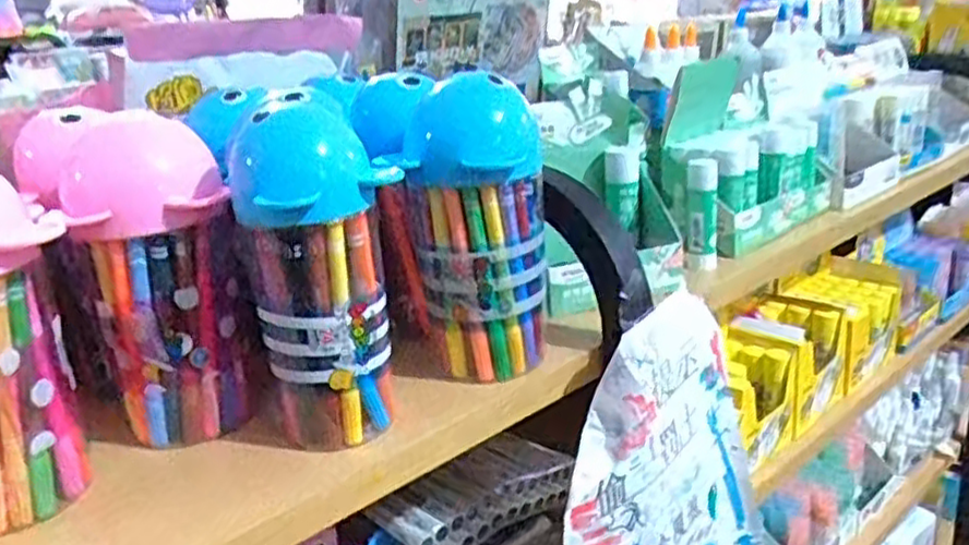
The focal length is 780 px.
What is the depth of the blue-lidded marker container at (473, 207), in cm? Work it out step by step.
Opposite edges: (469, 71), (479, 381)
Actual size ≈ 20.7 cm
Size in the image = √((479 − 469)² + (381 − 71)²) = 310 px
Depth = focal length × actual size ÷ size in the image = 780 × 20.7 ÷ 310 = 52.1 cm
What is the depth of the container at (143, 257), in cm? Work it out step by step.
Opposite edges: (116, 111), (218, 436)
Actual size ≈ 20.5 cm
Size in the image = √((218 − 116)² + (436 − 111)²) = 341 px
Depth = focal length × actual size ÷ size in the image = 780 × 20.5 ÷ 341 = 46.9 cm
